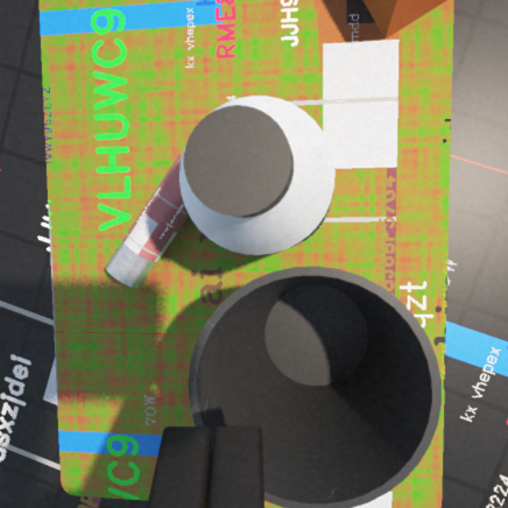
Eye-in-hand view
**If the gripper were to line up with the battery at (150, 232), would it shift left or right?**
left

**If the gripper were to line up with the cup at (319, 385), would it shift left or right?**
right

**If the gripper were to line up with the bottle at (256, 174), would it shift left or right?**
right

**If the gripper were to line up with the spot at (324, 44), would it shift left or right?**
right

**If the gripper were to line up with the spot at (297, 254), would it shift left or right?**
right

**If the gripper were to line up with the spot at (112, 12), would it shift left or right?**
left

